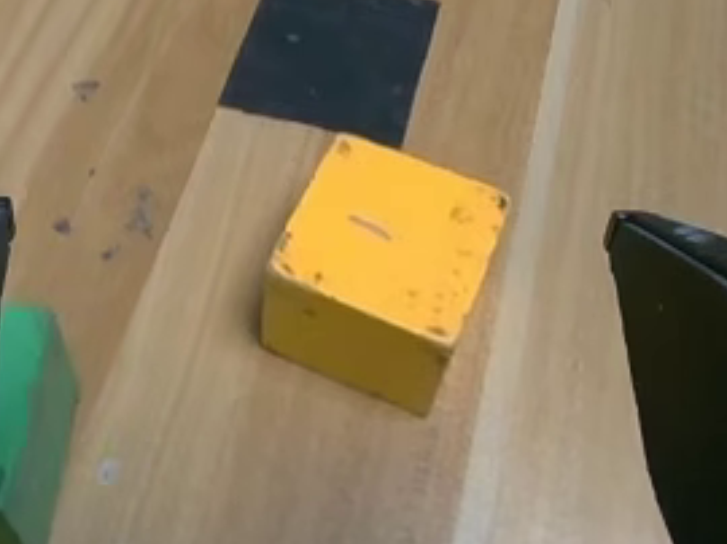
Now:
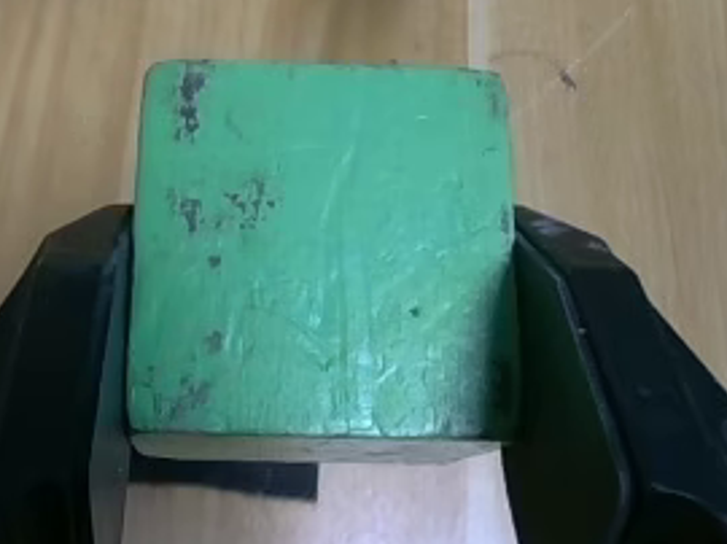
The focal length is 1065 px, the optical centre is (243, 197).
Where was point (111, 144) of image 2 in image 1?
out of view
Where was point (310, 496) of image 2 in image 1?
[394, 144]
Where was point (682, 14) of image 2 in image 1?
out of view
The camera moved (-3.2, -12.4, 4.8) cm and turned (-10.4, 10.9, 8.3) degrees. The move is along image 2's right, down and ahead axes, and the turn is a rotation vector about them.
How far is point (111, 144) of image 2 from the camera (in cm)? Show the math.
Match in image 1: out of view, so can't triangulate
Depth by eye ≈ 24.3 cm
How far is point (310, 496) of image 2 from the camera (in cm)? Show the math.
Match in image 1: (394, 144)
Lens distortion: small
Without the rotation = (394, 144) rotated by (10.4, -10.9, -8.3) degrees = (168, -59)
Disparity in y = -59 − 496 = -555 px
Pixels from centre = -59 − 197 = -256 px
Depth = (focal length × move down − pixels from centre × move ahead) ÷ disparity = (1065 × (-12.4) − (-256) × 4.8) ÷ (-555) = (-13206 − (-1228.8)) ÷ (-555) = -11977.2 ÷ (-555) = 21.6 cm
